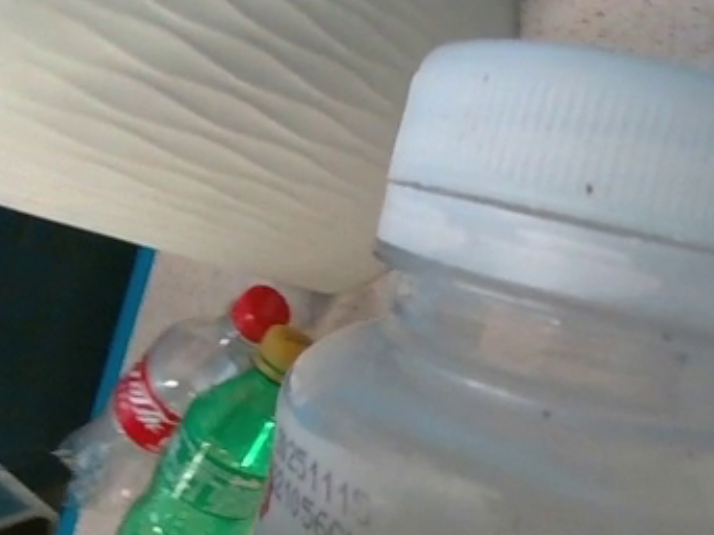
Operator: How far does the camera sit from pixel x=313, y=107 in m?
Robot: 0.341
Operator: Compute the norm of the vector from pixel x=369, y=186 to pixel x=92, y=450. I need it in m.
Robot: 0.286
Operator: From the camera, how far is pixel x=125, y=296 in m?
Robot: 0.772
Operator: What distance is there between pixel x=313, y=107 and pixel x=125, y=296 in m?
Robot: 0.481
